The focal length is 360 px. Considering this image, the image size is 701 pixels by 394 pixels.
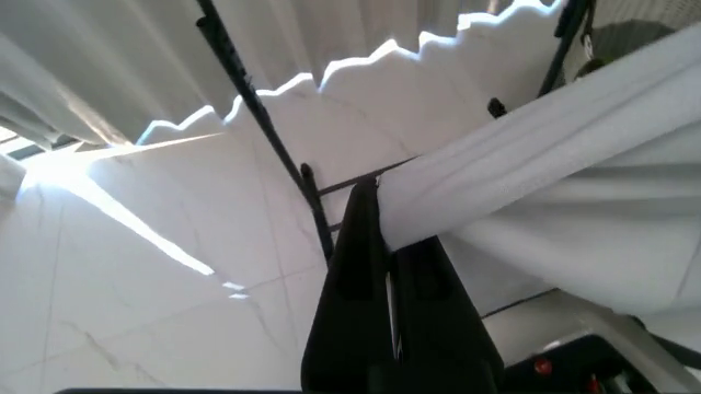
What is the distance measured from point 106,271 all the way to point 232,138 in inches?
25.58

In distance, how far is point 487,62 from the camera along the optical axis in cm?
138.4

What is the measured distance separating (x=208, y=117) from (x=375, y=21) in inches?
30.13

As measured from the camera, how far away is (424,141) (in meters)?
1.27

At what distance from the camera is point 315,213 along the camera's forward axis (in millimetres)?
1163

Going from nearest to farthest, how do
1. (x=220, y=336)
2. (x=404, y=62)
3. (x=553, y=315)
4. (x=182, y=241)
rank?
(x=553, y=315), (x=220, y=336), (x=182, y=241), (x=404, y=62)

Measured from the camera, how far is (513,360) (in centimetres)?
71.2

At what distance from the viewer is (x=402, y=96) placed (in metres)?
1.38

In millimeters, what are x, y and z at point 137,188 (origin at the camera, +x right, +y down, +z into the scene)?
(-811, -37, 1367)

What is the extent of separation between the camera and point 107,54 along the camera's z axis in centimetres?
116.2

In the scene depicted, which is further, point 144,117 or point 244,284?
point 144,117

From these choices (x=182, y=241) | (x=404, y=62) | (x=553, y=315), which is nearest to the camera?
(x=553, y=315)

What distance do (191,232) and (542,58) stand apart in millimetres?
1459

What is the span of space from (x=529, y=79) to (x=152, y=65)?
1365 mm

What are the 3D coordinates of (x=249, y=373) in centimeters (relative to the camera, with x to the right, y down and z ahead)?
(-27.7, 49.6, 100.1)

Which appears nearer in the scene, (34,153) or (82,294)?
(82,294)

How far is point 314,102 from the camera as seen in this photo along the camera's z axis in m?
1.43

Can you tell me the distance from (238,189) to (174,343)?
21.14 inches

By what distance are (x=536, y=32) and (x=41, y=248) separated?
208.0 centimetres

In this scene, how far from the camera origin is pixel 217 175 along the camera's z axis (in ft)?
4.40

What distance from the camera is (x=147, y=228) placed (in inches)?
50.41

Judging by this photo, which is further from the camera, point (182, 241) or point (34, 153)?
point (34, 153)

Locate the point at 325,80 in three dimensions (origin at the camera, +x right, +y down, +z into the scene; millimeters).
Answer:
(-89, -488, 1469)
